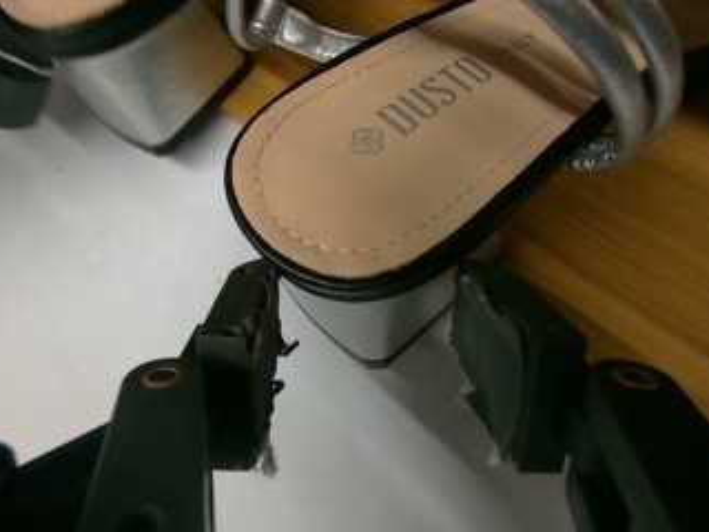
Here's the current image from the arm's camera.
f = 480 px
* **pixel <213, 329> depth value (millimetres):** 70
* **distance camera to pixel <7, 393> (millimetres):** 157
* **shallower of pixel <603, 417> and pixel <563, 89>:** pixel <603, 417>
